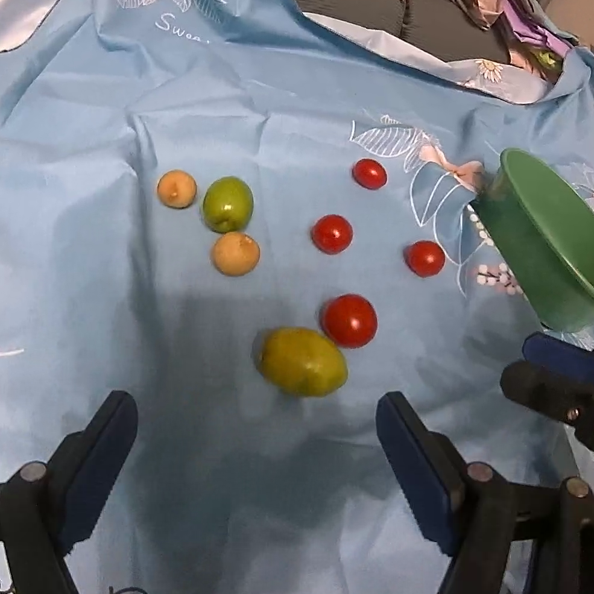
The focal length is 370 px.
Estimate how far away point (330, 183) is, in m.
0.30
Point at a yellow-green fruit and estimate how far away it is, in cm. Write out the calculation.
Pixel: (301, 361)
Edges: (259, 362), (345, 362)
Size in pixels = 345 - 259 = 86 px
Real size ≈ 4.3 cm
Depth = focal length × real size / size in pixels = 370 × 4.3 / 86 = 18.5 cm
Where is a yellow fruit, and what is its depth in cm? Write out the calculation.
Pixel: (234, 255)
Edges: (215, 241), (254, 267)
Size in pixels = √((254 - 215)² + (267 - 241)²) = 47 px
Real size ≈ 2.7 cm
Depth = focal length × real size / size in pixels = 370 × 2.7 / 47 = 21.3 cm
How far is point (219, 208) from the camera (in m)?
0.22
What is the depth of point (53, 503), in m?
0.06
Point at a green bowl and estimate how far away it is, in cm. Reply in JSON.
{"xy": [556, 246], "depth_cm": 21.4}
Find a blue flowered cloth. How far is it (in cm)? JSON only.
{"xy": [0, 268], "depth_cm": 18.2}
